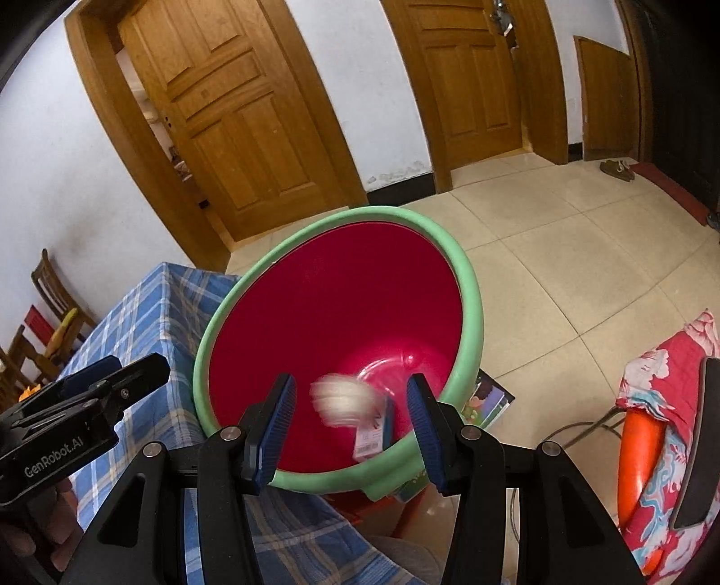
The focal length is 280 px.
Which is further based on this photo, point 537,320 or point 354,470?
point 537,320

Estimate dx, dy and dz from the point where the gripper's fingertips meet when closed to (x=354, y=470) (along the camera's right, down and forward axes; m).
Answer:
(-0.001, 0.055, 0.007)

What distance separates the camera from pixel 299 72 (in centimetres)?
79.3

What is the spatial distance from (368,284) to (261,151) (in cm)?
131.5

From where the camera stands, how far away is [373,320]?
372 millimetres

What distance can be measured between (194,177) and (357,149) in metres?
0.99

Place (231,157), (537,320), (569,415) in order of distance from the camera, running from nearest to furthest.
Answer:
(569,415), (537,320), (231,157)

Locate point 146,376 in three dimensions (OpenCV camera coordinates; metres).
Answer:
(-0.108, 0.036, 0.112)

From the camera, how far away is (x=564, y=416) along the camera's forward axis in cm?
48.9

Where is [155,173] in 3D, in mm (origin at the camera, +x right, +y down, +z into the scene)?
(-966, -655, 984)

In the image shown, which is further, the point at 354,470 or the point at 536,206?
the point at 536,206

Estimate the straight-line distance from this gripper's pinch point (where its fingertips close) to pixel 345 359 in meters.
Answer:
0.28

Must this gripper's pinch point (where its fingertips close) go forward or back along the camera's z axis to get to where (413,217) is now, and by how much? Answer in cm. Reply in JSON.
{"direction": "forward", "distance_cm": 8.2}

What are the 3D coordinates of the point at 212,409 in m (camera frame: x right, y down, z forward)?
(-0.114, 0.082, 0.193)

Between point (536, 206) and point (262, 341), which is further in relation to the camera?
point (536, 206)

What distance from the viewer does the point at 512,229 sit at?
0.96m

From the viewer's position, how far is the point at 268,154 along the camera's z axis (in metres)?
1.25

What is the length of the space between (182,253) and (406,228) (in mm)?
1443

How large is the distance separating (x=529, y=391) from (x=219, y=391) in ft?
2.19

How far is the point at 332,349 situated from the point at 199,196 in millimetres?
1594

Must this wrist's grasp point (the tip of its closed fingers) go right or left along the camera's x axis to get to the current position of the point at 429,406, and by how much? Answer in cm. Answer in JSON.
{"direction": "right", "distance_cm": 2.5}

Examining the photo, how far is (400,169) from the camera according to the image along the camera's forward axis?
1185 millimetres

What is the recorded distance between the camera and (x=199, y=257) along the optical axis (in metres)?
1.32

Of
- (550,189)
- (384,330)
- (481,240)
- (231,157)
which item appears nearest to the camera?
(384,330)

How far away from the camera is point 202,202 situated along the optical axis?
146.7 cm

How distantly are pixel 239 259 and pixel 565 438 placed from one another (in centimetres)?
166.4

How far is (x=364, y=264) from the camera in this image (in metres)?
0.30
